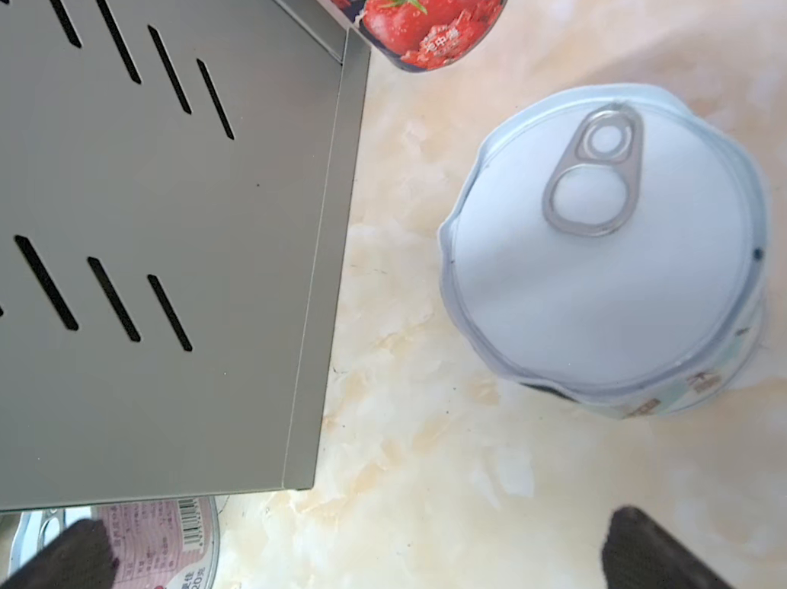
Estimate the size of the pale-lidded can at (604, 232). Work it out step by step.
Real size ≈ 7.6 cm
Opposite edges: (604, 86), (604, 413)
Size in pixels = 413 − 86 = 327 px
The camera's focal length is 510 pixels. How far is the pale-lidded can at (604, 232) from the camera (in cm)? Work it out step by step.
Distance = focal length × real size / size in pixels = 510 × 7.6 / 327 = 11.9 cm
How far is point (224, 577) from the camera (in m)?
0.241
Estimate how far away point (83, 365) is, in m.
0.151
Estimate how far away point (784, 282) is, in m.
0.147
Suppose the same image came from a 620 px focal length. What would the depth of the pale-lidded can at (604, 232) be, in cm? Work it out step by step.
Distance = focal length × real size / size in pixels = 620 × 7.6 / 327 = 14.4 cm
